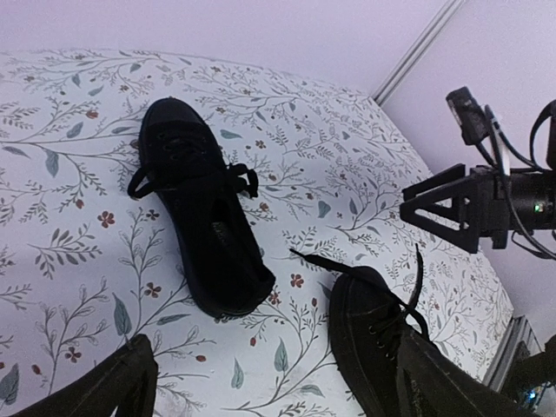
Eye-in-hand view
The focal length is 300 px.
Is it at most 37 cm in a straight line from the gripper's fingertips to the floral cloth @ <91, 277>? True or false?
True.
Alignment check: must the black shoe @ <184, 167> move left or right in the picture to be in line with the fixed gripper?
Right.
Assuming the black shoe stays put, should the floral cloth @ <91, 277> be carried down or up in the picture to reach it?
Up.
